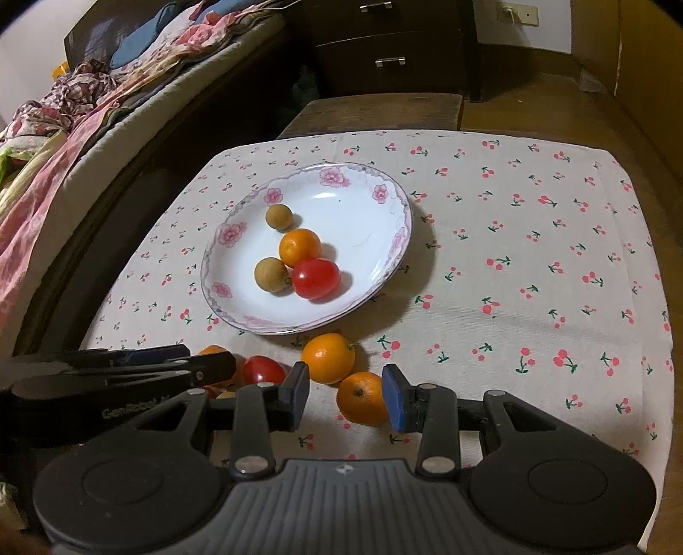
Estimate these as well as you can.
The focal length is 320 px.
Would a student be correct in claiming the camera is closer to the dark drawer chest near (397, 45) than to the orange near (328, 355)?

no

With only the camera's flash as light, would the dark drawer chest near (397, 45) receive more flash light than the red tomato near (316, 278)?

no

